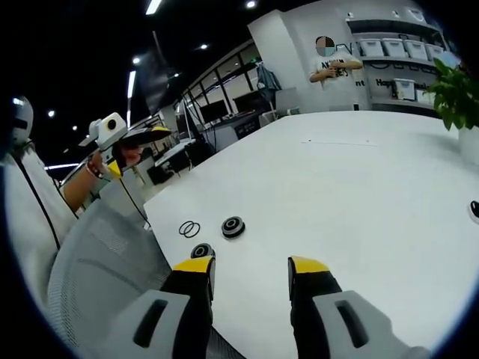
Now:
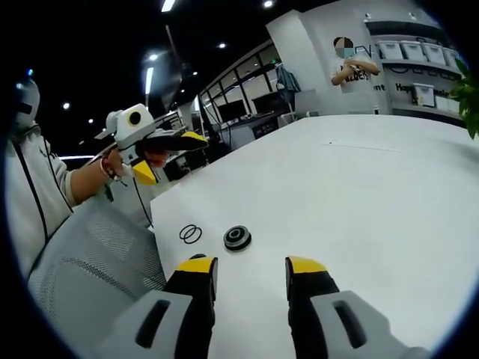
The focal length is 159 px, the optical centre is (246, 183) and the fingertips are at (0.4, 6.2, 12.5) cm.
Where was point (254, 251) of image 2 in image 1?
[249, 238]
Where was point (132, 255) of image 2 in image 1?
[134, 252]
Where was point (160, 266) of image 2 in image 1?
[164, 260]
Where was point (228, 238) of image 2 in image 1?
[225, 227]
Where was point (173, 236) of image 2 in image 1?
[173, 233]
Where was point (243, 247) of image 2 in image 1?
[239, 234]
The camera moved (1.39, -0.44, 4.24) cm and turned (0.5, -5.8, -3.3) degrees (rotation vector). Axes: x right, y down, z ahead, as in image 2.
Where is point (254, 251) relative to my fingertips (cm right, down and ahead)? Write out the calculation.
In image 1: (249, 238)
Lens distortion: too large to triangulate
Estimated depth ≈ 21.5 cm
Right of the camera ≈ 1.1 cm
Down from the camera ≈ 9.8 cm
Offset = (right, down, depth) − fingertips = (1.1, 9.8, 21.5) − (0.4, 6.2, 12.5) = (0.7, 3.6, 9.0) cm
Would the fingertips close on that exact spot? no
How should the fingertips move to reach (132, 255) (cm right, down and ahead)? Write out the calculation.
In image 1: (134, 252)
Lens distortion: too large to triangulate
Estimated depth ≈ 22.8 cm
Right of the camera ≈ -22.5 cm
Down from the camera ≈ 14.1 cm
Offset = (right, down, depth) − fingertips = (-22.5, 14.1, 22.8) − (0.4, 6.2, 12.5) = (-22.9, 7.9, 10.3) cm
Would the fingertips close on that exact spot? no
